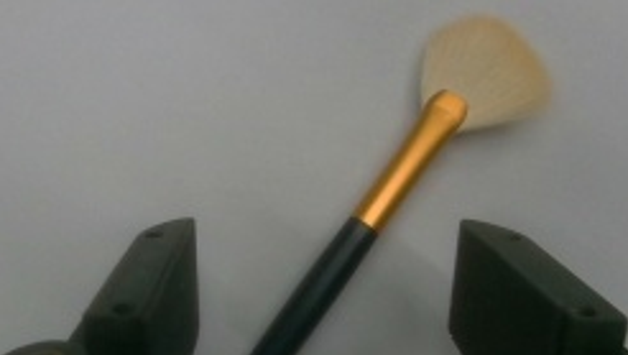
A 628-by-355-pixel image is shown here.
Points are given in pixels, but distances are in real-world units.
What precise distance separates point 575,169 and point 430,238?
39 millimetres

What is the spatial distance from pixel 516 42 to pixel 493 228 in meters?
0.058

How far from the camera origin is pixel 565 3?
144 mm

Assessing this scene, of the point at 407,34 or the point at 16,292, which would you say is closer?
the point at 16,292

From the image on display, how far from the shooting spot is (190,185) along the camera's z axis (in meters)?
0.127

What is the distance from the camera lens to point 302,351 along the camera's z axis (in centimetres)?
12.0

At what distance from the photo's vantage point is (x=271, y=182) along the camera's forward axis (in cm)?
12.8

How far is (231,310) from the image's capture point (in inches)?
4.76

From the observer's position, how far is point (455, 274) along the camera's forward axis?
9.9 centimetres

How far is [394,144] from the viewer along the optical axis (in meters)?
0.132

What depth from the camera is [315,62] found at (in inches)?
5.34

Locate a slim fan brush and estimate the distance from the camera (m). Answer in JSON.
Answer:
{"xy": [335, 261], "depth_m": 0.119}

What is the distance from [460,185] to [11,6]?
11.6 centimetres

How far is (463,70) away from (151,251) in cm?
8.5

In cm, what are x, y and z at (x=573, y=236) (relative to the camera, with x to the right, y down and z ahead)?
(5.9, 1.4, 13.1)

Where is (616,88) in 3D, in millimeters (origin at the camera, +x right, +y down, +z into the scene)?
(72, -21, 140)
